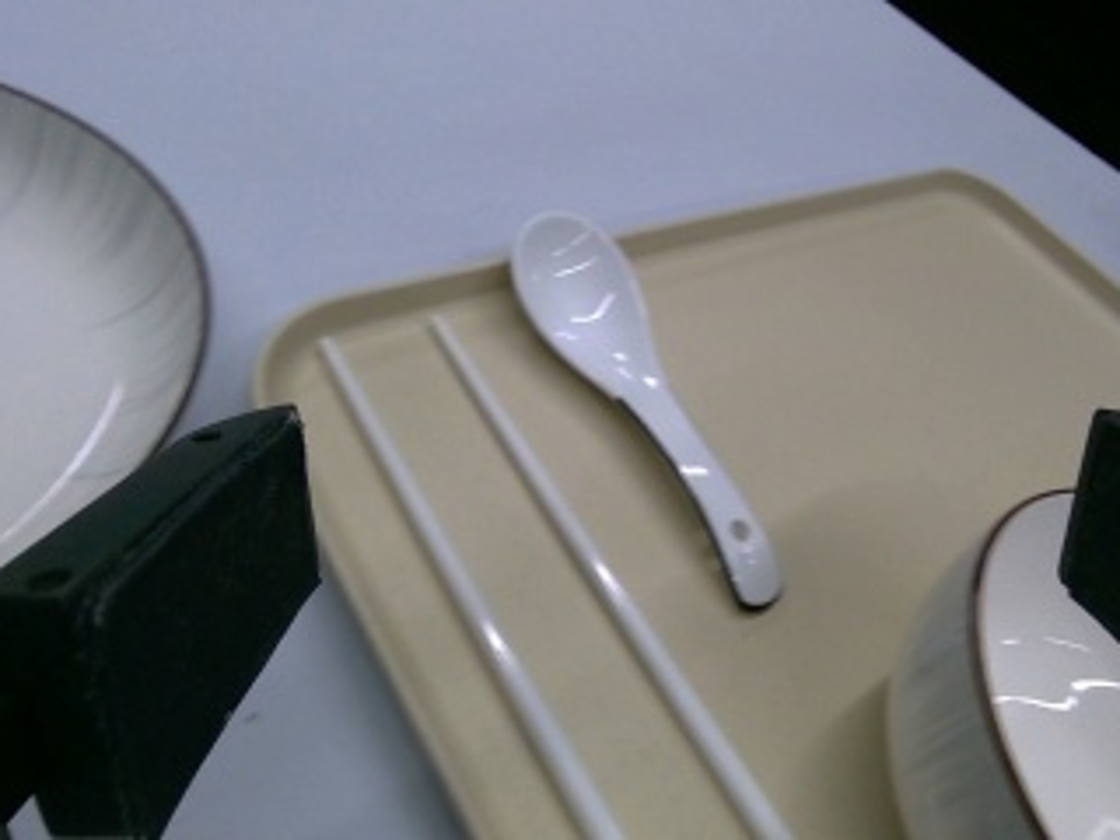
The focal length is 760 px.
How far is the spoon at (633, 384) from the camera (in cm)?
22.9
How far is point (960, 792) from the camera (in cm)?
14.9
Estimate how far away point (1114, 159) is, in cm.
53.2
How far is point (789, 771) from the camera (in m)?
0.180
